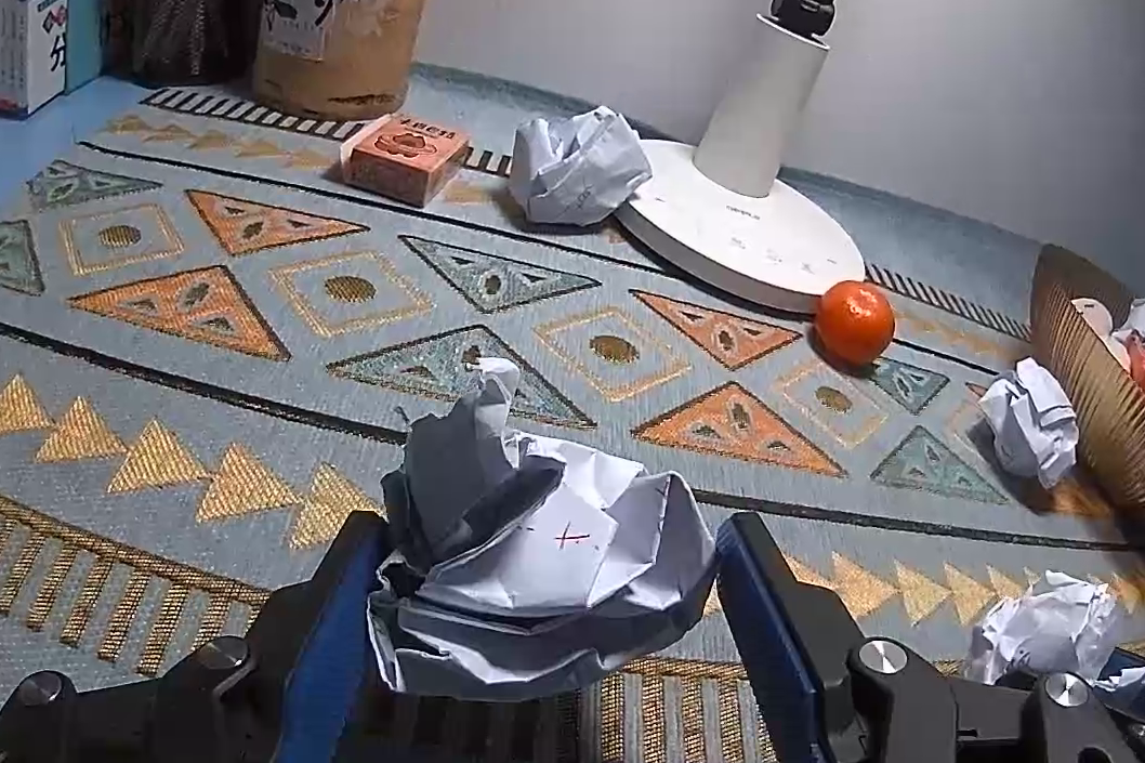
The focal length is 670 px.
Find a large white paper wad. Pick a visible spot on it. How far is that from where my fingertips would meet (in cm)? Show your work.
Where the fingertips would meet: at (547, 525), depth ~ 13.1 cm
Large white paper wad: at (541, 565), depth ~ 10.0 cm
Forward = object depth - fingertip depth = 10.0 - 13.1 = -3.1 cm
Right of the fingertips ~ -0.1 cm
Down from the fingertips ~ -0.1 cm
Distance = sqrt(forward**2 + right**2 + down**2) = sqrt((-3.1)**2 + (-0.1)**2 + (-0.1)**2) = 3.1 cm
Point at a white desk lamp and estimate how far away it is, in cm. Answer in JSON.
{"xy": [715, 208], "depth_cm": 33.8}
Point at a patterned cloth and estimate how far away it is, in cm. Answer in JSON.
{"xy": [120, 418], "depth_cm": 16.0}
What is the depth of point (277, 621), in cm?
7.7
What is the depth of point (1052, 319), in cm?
28.0
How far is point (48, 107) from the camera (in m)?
0.283
